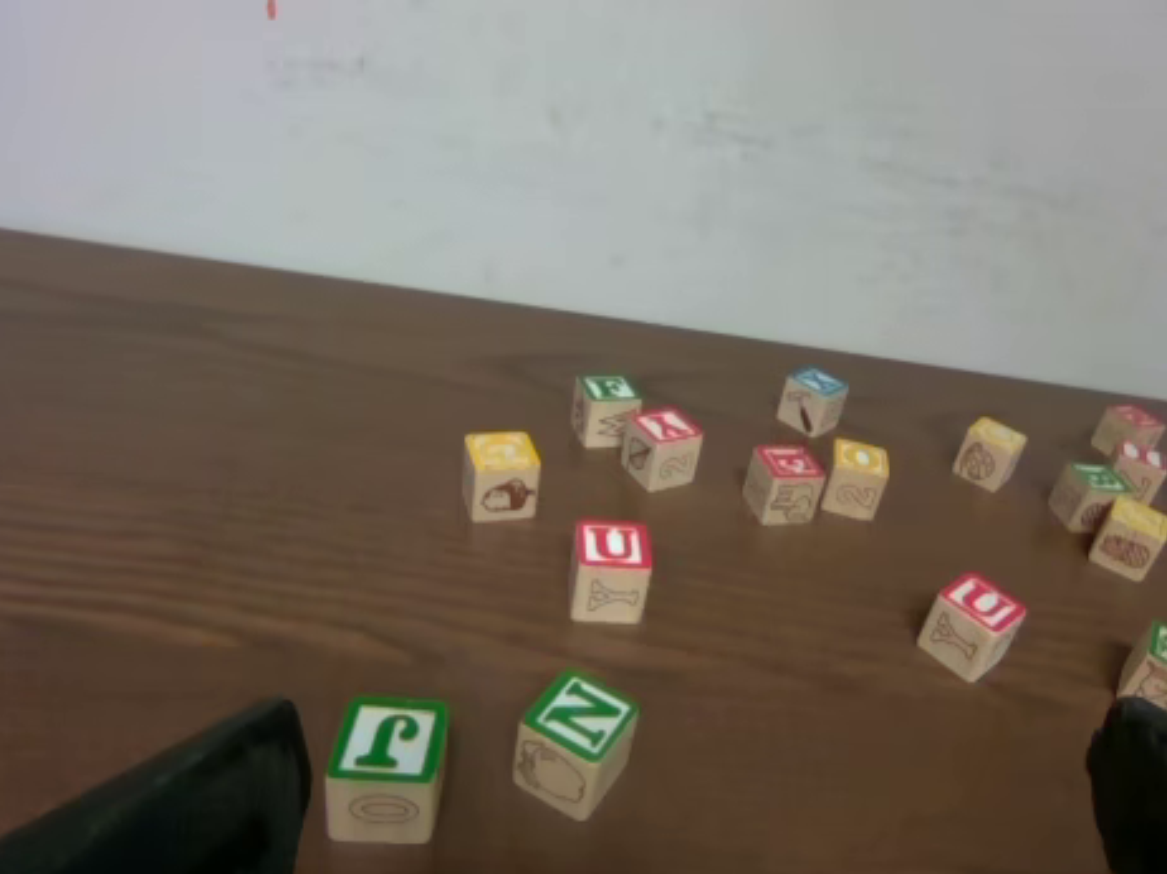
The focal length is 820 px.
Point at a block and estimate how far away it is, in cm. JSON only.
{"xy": [577, 728], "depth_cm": 25.9}
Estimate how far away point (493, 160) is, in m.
0.552
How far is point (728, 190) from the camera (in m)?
0.575
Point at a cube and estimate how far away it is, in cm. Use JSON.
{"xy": [976, 617], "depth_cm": 34.5}
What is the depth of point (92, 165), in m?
0.534
